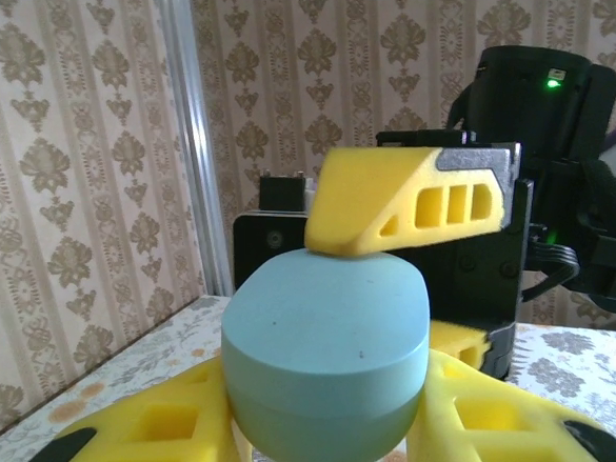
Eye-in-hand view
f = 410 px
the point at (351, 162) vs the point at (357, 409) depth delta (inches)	2
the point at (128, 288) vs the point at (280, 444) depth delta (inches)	24
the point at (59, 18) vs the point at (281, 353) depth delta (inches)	20
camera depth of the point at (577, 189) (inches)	9
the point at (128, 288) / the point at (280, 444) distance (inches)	27
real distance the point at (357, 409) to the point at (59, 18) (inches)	27
